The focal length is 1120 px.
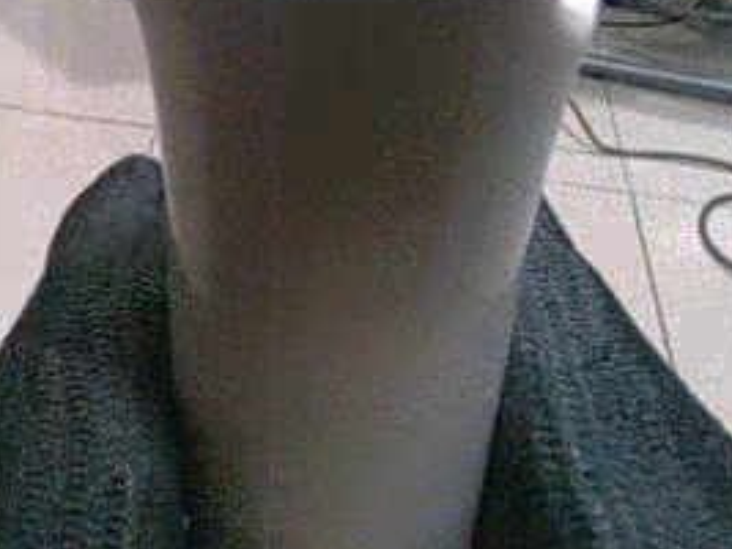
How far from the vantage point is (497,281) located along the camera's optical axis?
2.32 inches

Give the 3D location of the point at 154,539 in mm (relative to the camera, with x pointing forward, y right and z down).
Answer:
(58, -11, 13)

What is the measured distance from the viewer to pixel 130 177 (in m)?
0.078

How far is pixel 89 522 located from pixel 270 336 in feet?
0.042

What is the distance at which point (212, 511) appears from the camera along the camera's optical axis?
0.067m

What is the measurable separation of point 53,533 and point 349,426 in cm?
1.6

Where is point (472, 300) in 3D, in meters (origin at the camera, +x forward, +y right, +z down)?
(0.058, 0.005, 0.001)

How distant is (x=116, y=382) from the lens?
0.207ft

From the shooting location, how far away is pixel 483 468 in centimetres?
6.9

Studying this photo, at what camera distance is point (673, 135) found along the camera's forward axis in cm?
126.3

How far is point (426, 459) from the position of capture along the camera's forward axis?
6.3 centimetres

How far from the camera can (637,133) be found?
4.131 feet

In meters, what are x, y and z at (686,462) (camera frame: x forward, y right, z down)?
(0.064, 0.017, 0.010)

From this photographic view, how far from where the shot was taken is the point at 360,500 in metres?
0.064
